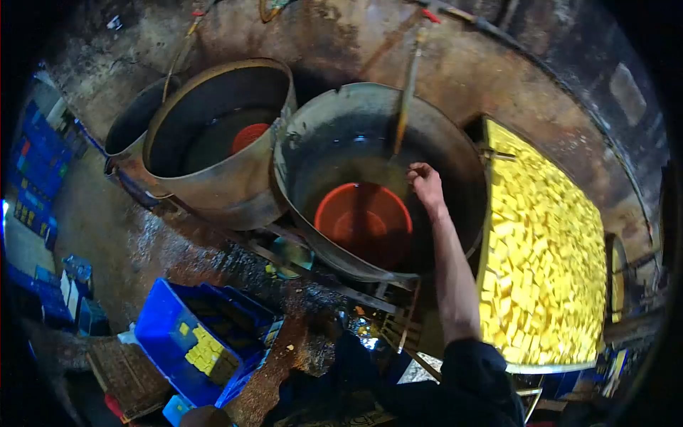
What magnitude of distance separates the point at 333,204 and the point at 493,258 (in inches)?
21.76

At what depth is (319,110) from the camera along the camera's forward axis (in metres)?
0.638

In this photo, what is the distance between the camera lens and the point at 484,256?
55.7cm

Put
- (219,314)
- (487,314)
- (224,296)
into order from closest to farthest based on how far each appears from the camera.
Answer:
(487,314)
(219,314)
(224,296)

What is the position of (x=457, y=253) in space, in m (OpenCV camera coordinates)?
(0.214, 0.070, 0.359)

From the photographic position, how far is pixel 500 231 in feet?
1.950

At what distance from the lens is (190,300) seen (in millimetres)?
642

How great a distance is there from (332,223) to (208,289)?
64.5cm

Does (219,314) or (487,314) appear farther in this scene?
(219,314)

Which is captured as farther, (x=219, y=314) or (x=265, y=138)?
(x=219, y=314)

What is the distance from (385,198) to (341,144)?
297 mm

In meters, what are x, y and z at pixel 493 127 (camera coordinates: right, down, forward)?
(0.691, -0.398, 0.756)

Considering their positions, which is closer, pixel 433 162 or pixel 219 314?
pixel 219 314

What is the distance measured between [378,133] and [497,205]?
539 millimetres

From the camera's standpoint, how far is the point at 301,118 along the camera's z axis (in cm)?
60.0

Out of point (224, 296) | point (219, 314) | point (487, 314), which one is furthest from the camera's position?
point (224, 296)

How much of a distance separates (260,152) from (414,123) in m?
0.536

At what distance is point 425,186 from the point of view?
0.433m

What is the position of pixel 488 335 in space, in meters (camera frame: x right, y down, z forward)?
(0.430, 0.349, 0.461)

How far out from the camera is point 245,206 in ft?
2.252

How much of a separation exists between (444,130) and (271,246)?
1.149m

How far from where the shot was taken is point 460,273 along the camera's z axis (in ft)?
1.114

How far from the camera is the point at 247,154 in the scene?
0.497 metres
